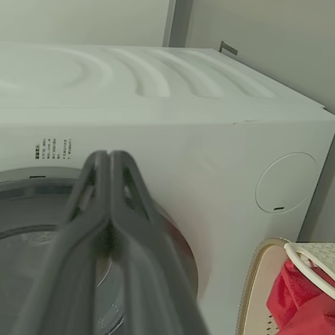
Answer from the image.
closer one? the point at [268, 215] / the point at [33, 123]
point at [33, 123]
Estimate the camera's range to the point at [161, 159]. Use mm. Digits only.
513
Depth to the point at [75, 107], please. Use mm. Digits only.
502
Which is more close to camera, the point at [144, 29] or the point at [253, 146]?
point at [253, 146]
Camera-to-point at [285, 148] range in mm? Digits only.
560
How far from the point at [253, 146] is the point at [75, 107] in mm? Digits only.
245
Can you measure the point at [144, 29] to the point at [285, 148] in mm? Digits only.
642
